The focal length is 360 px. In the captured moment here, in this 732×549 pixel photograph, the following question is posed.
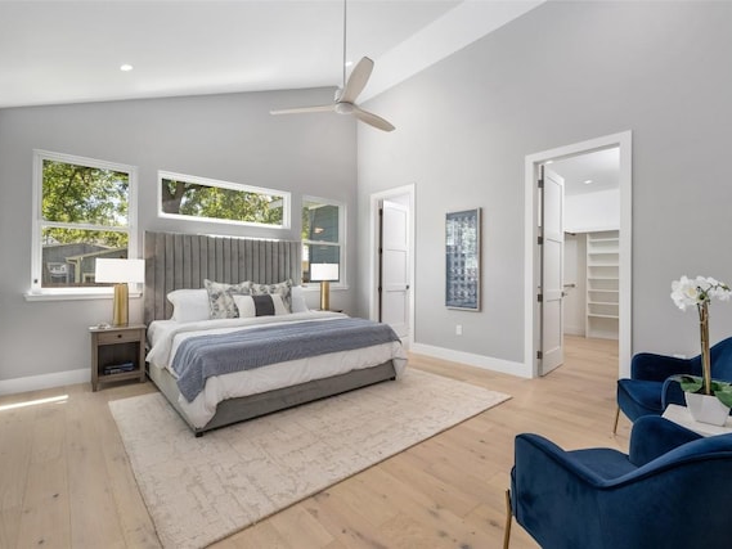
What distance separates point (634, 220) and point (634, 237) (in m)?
0.15

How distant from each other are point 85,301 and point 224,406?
239 cm

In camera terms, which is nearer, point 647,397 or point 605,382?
point 647,397

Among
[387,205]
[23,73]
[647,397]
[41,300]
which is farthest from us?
[387,205]

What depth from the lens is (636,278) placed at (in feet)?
10.5

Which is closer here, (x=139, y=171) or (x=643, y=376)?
(x=643, y=376)

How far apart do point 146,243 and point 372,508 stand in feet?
12.4

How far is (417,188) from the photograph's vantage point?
17.1 ft

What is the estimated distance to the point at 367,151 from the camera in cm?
604

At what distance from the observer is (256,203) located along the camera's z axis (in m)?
5.22

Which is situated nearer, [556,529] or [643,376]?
[556,529]

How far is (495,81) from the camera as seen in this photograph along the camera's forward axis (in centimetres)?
427

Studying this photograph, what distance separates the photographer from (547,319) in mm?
4156

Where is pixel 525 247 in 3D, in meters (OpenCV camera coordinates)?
(1.80, -0.30, 4.01)

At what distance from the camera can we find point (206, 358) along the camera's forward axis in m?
2.58

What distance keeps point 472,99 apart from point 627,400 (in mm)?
3753

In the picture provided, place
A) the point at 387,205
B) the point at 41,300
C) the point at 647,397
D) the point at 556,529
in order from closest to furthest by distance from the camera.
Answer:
the point at 556,529 → the point at 647,397 → the point at 41,300 → the point at 387,205

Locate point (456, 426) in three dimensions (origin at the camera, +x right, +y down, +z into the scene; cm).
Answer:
(69, 116, 275)

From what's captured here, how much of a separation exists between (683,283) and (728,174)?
1958mm

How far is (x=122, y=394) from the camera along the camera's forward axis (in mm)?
3512

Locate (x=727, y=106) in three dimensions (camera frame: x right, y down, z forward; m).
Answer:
(2.82, -1.31, 2.75)

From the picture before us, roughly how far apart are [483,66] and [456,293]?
112 inches

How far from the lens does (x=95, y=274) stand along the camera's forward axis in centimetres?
375
